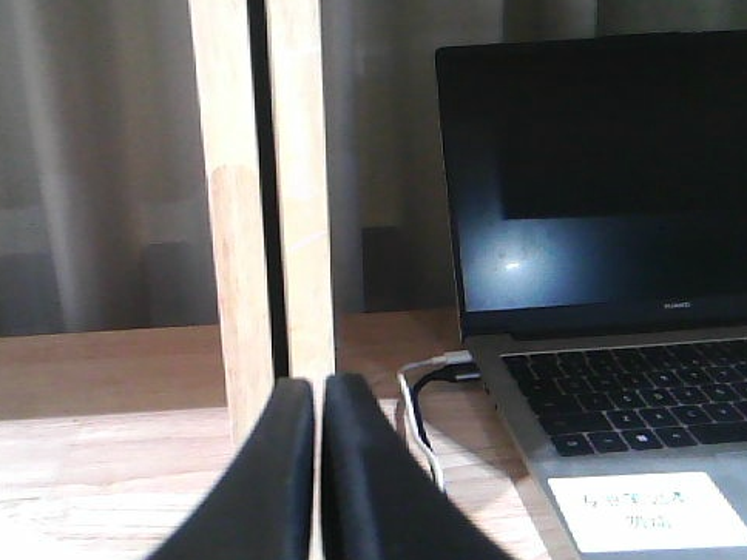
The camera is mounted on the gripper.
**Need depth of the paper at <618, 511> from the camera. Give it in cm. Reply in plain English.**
From where the picture was taken, the paper at <618, 511> is about 36 centimetres away.

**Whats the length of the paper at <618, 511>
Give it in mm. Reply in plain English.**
The longest side of the paper at <618, 511> is approximately 78 millimetres.

